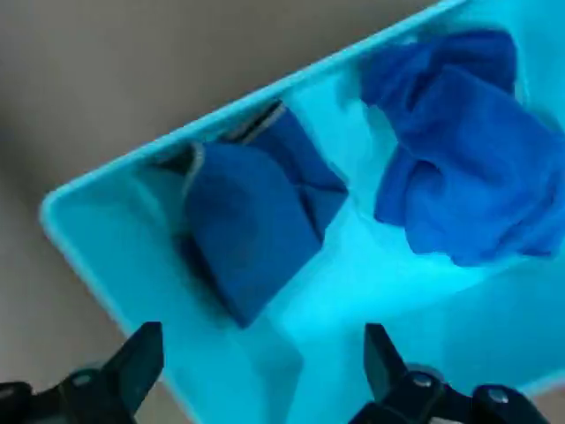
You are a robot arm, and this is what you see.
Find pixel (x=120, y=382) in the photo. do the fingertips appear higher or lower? higher
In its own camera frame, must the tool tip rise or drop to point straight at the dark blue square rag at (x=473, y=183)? up
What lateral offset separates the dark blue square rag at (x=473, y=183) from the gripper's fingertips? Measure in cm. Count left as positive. -12.5
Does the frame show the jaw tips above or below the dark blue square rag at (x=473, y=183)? below
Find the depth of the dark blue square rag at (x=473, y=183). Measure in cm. 21.1
